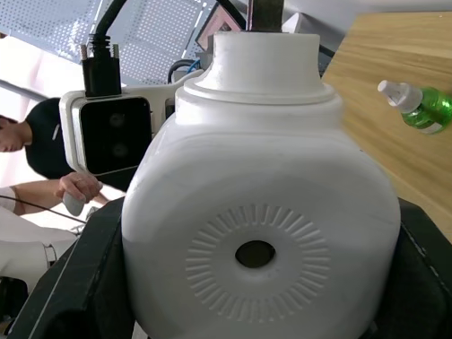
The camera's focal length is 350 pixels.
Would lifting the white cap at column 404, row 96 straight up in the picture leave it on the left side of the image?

No

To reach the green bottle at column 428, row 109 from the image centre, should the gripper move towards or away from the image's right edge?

Towards

